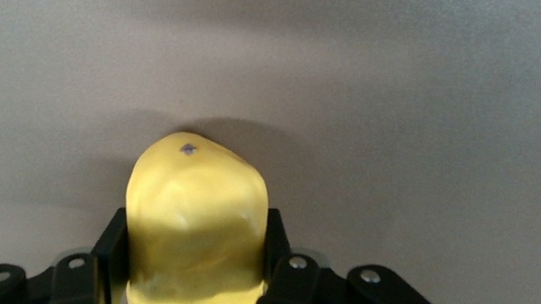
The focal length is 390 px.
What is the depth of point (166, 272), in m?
0.131
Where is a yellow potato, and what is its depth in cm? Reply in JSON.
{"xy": [196, 200], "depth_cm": 12.8}
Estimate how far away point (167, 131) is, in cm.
16.5
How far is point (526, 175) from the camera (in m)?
0.163
